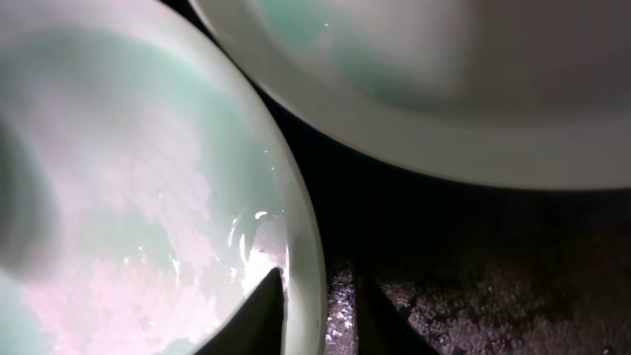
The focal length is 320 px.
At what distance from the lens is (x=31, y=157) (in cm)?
11.7

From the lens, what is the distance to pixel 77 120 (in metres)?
0.110

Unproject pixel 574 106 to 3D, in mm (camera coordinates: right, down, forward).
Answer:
(60, -16, 73)

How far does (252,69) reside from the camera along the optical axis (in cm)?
8.3

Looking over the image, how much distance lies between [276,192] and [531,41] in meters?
0.075

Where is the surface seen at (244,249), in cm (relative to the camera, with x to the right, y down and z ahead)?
(-2.1, 2.3, 9.9)

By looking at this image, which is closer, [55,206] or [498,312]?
[498,312]

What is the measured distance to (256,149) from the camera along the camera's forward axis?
0.092 metres

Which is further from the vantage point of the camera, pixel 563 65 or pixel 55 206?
pixel 55 206

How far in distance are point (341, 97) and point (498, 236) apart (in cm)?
5.9

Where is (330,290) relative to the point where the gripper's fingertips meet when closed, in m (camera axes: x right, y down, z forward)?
(0.006, 0.002, 0.007)

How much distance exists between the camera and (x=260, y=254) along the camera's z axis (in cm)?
9.8

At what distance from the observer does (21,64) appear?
108mm

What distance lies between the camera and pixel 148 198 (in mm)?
108

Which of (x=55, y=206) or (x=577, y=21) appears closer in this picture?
(x=577, y=21)

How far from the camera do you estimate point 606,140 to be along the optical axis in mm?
65

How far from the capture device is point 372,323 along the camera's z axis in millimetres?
64

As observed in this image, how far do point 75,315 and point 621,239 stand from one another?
17.8cm

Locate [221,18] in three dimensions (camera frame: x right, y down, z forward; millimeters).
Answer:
(-24, -42, 85)

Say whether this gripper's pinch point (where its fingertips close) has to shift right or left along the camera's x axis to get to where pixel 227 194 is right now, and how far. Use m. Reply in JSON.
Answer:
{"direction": "left", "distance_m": 0.026}

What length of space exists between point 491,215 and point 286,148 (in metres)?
0.061

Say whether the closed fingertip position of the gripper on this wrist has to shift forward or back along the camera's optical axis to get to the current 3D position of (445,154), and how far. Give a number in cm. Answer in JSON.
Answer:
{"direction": "back", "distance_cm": 2.0}

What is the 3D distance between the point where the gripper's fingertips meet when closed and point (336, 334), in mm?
20

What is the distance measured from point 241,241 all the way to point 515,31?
93 mm

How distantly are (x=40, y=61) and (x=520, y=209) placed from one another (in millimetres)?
156
